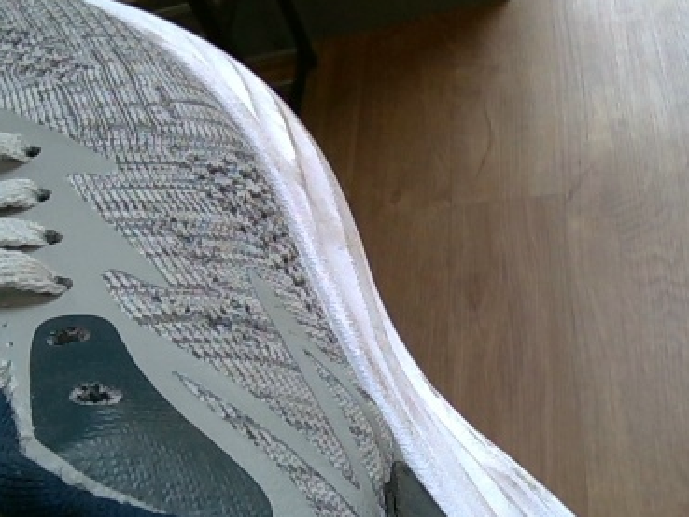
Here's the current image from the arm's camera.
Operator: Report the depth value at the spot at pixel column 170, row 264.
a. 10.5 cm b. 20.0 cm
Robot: a. 10.5 cm
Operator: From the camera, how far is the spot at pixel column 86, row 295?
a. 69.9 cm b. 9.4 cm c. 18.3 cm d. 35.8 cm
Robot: b. 9.4 cm
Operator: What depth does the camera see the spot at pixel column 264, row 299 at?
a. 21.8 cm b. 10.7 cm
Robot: b. 10.7 cm
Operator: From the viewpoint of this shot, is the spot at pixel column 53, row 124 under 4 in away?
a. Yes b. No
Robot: b. No
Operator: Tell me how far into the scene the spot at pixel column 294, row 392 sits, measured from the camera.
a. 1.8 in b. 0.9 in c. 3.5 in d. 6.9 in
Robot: c. 3.5 in
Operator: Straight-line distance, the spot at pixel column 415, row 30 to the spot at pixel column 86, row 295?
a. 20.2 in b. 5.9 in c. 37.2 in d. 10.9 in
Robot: c. 37.2 in
